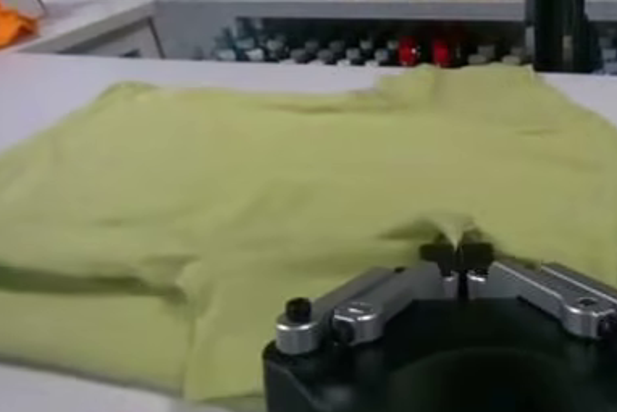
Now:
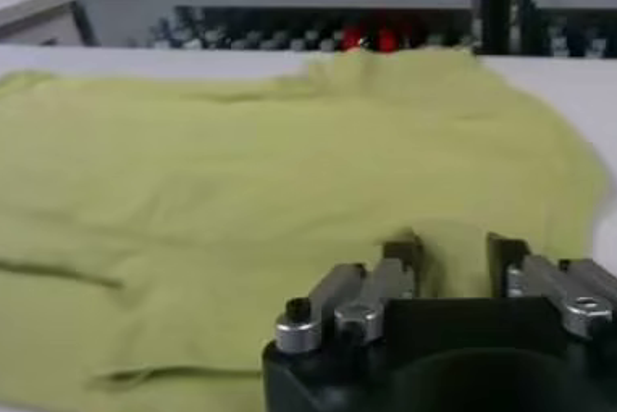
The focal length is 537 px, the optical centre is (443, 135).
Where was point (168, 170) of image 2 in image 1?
[261, 176]
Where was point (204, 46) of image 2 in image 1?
[265, 55]
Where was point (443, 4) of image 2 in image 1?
[496, 15]
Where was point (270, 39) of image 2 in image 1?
[327, 48]
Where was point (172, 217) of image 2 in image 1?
[269, 219]
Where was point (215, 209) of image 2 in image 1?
[307, 213]
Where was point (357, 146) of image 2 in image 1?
[430, 158]
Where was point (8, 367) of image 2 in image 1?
[149, 343]
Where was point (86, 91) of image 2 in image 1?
[180, 101]
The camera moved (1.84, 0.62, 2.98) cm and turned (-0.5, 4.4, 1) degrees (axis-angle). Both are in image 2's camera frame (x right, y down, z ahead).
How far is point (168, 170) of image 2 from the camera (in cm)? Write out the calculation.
Match in image 1: (261, 176)
Lens distortion: small
Corrected for the turn = (261, 176) rotated by (0.5, -4.4, -1) degrees = (215, 176)
Shift in x = 215 - 168 = 47 px
Pixels from centre = 215 - 443 = -228 px
Depth = (focal length * move right - pixels from centre * move ahead) / shift = (537 * 1.84 - (-228) * 2.98) / 47 = (988.08 - (-679.44)) / 47 = 1667.52 / 47 = 35.5 cm
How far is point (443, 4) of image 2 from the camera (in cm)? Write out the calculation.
Match in image 1: (496, 15)
Lens distortion: small
Corrected for the turn = (496, 15) rotated by (0.5, -4.4, -1) degrees = (453, 10)
Shift in x = 453 - 443 = 10 px
Pixels from centre = 453 - 443 = 10 px
Depth = (focal length * move right - pixels from centre * move ahead) / shift = (537 * 1.84 - 10 * 2.98) / 10 = (988.08 - 29.8) / 10 = 958.28 / 10 = 95.8 cm
